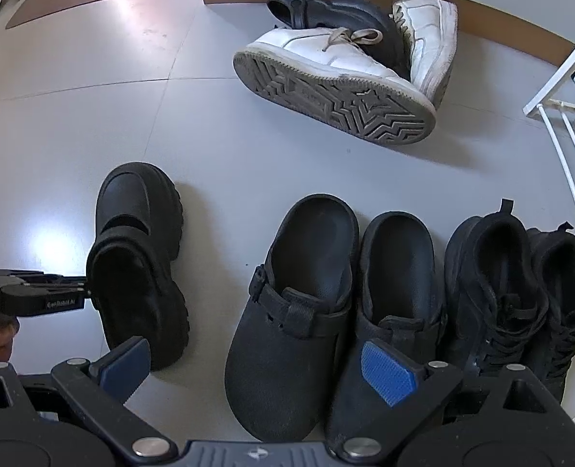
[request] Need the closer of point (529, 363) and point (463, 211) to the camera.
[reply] point (529, 363)
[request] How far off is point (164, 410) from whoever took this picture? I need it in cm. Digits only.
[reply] 38.8
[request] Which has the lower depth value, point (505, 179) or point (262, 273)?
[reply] point (262, 273)
